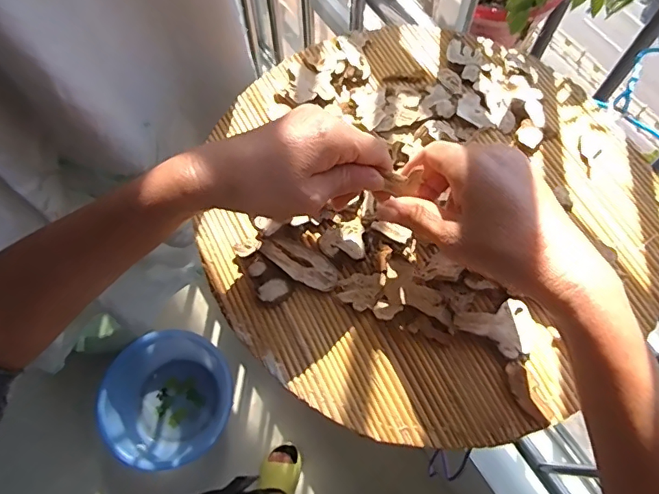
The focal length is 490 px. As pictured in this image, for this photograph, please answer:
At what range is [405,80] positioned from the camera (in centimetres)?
45.2

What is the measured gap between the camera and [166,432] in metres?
1.48

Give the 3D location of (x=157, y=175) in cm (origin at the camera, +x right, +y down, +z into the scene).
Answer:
(-10.0, -4.2, 28.3)

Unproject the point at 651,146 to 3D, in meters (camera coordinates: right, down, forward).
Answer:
(0.448, -0.140, 0.677)

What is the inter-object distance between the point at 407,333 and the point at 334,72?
24.9 centimetres

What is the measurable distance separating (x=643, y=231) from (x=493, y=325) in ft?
0.52

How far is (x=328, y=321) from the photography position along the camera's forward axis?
353 millimetres

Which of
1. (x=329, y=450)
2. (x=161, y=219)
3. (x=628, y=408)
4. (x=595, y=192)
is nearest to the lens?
(x=628, y=408)

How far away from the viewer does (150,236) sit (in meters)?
0.31

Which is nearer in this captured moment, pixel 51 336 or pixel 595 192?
pixel 51 336

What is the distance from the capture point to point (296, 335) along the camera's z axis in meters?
0.35

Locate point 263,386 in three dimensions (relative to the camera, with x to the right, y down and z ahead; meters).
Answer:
(-0.209, 0.441, 1.543)

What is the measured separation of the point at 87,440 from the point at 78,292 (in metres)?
1.43

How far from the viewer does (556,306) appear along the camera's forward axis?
24.7 centimetres

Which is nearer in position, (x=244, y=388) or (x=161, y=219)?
(x=161, y=219)

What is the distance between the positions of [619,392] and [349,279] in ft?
0.60

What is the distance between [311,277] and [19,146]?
0.28 metres

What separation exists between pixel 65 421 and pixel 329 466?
32.17 inches

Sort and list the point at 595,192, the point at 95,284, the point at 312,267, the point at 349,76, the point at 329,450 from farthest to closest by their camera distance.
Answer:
the point at 329,450 → the point at 349,76 → the point at 595,192 → the point at 312,267 → the point at 95,284

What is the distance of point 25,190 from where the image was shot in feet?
1.39

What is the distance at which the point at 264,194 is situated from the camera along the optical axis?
0.945 feet

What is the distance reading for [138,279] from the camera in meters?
0.82
